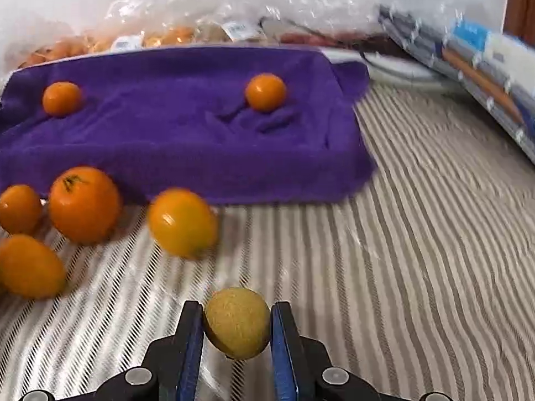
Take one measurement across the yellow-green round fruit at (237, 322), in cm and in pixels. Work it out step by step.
Physical span ≈ 2.5 cm
Edges: (237, 287), (237, 359)
Span in the image = 359 − 287 = 72 px
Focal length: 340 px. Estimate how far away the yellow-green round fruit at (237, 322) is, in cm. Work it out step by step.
Depth = focal length × physical span ÷ span in the image = 340 × 2.5 ÷ 72 = 11.8 cm
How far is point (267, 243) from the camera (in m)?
0.178
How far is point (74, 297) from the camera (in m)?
0.156
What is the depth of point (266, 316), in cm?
11.1
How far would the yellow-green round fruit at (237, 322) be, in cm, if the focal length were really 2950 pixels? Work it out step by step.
Depth = focal length × physical span ÷ span in the image = 2950 × 2.5 ÷ 72 = 102.4 cm
